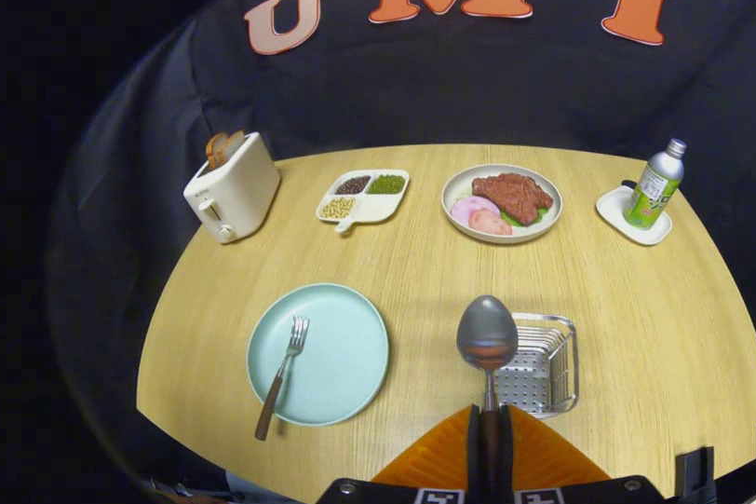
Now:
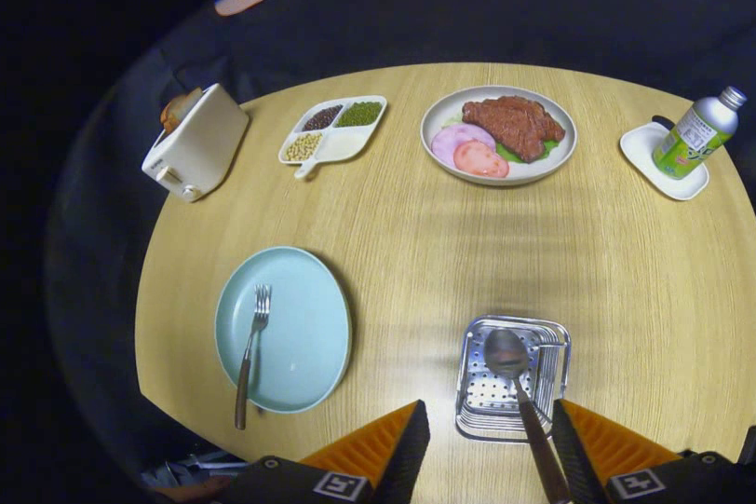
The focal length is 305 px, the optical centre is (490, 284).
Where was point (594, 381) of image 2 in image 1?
[600, 387]
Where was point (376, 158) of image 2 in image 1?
[404, 222]
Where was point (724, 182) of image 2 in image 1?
[686, 225]
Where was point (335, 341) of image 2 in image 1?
[373, 361]
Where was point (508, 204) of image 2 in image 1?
[514, 257]
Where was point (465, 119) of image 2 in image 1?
[474, 192]
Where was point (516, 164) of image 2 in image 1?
[517, 227]
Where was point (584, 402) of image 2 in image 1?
[594, 405]
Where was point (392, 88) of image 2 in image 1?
[410, 165]
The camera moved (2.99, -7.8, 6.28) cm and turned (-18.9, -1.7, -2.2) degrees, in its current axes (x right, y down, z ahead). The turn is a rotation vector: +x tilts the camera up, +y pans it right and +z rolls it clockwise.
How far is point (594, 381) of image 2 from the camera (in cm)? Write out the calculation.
Match in image 1: (600, 387)
Lens distortion: too large to triangulate
Depth by eye ~ 28.6 cm
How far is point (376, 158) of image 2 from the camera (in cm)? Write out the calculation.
Match in image 1: (404, 222)
Lens distortion: too large to triangulate
Depth by eye ~ 34.9 cm
